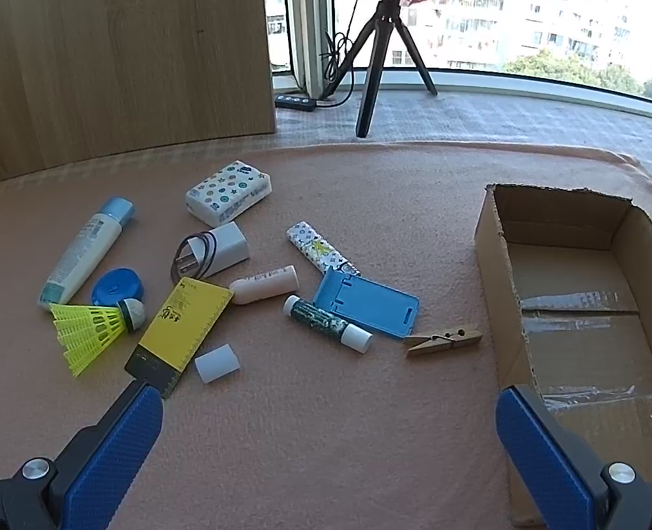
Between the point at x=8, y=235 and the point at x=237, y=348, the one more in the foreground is the point at x=237, y=348.
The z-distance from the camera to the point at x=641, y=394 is 0.23 m.
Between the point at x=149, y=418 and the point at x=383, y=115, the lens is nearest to the point at x=149, y=418.
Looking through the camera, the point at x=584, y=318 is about 0.28 m away.
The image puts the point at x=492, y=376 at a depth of 0.26 m.
